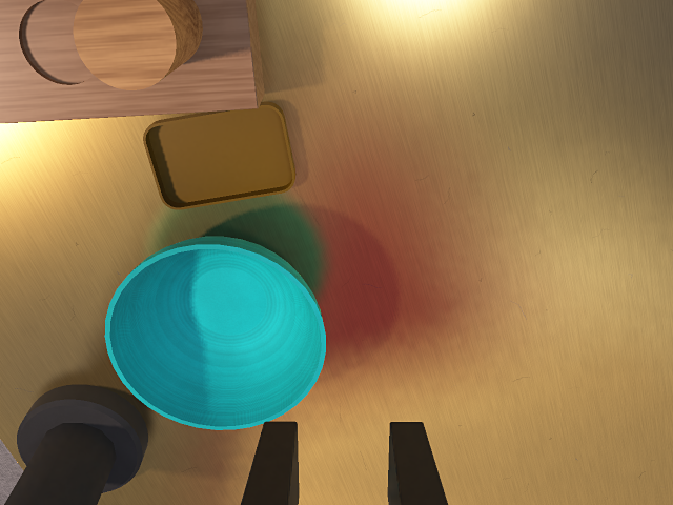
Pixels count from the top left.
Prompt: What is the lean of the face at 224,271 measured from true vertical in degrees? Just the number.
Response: 88

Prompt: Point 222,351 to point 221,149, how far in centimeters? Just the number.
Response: 14.3

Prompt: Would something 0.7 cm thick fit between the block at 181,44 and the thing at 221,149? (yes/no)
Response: No.

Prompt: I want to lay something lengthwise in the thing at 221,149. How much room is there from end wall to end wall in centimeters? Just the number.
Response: 8.1

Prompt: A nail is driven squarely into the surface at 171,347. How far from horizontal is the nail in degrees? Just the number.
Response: 41

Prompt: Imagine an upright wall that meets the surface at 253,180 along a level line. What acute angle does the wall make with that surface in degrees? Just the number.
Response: 90

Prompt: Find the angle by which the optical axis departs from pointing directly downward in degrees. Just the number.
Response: 25

